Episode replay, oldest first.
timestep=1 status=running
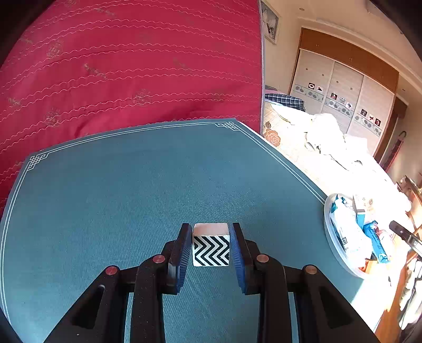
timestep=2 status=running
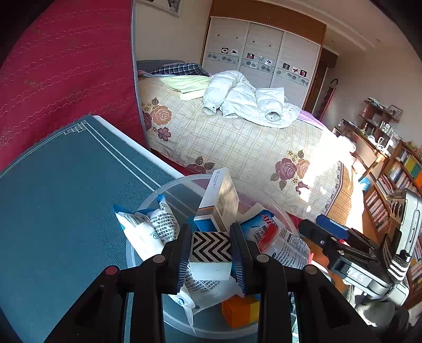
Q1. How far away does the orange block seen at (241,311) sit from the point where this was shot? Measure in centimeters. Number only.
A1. 12.3

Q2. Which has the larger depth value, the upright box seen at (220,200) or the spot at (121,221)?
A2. upright box seen at (220,200)

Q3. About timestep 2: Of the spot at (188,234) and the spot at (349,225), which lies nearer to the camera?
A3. spot at (188,234)

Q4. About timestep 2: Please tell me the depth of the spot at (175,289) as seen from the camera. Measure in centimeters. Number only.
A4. 6.8

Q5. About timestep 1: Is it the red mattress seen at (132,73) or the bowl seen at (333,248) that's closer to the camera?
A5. bowl

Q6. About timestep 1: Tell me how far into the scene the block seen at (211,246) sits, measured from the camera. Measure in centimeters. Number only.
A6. 11.8

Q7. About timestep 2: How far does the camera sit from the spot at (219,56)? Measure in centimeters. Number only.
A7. 261.6

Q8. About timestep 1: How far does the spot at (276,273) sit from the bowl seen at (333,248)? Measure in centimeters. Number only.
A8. 25.6

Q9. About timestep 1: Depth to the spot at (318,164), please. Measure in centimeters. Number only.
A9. 88.7

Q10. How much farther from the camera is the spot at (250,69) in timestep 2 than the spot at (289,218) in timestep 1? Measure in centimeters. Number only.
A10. 239.0

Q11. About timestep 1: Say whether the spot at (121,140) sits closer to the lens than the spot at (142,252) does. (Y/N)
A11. N.

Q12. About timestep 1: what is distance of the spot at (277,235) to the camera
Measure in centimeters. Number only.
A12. 24.7

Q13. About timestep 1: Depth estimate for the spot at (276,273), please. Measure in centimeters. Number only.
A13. 6.8

